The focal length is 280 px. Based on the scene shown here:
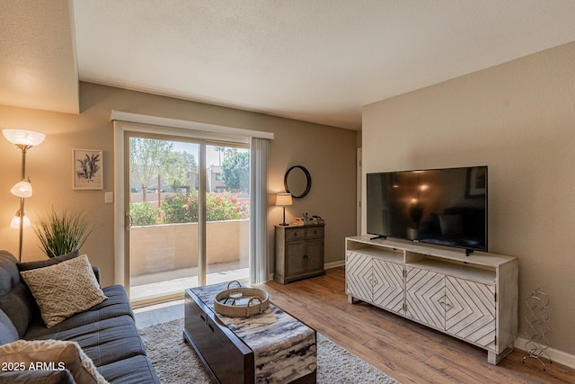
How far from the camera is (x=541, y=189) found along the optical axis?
2355mm

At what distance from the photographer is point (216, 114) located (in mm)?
3812

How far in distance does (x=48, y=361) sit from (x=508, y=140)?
133 inches

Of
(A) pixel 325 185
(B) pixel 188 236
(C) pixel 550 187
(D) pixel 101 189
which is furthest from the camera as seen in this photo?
(A) pixel 325 185

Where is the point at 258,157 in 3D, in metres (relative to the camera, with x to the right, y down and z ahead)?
(-0.43, -0.51, 4.13)

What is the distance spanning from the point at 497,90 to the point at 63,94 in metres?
3.91

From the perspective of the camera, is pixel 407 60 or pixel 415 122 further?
pixel 415 122

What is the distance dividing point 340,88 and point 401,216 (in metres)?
1.61

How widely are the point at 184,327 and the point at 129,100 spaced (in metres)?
2.56

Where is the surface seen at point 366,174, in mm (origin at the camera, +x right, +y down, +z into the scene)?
(1019, -221, 3611)

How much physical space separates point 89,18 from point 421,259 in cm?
351

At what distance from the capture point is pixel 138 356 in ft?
5.18

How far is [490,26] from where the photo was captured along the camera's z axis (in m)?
1.99

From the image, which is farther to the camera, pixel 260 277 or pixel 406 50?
pixel 260 277

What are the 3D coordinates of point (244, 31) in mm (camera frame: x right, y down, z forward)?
(-317, -1188, 2070)

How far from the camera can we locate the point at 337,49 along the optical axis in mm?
2330

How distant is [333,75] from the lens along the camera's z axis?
2.88 metres

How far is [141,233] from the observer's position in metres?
3.36

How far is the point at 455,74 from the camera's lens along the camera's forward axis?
2.81m

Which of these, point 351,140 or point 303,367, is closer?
point 303,367

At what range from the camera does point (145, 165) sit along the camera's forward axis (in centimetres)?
338

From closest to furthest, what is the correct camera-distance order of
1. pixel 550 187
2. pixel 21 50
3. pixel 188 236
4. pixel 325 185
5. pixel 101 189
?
pixel 21 50 < pixel 550 187 < pixel 101 189 < pixel 188 236 < pixel 325 185

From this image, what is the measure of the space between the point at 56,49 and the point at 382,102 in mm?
3314
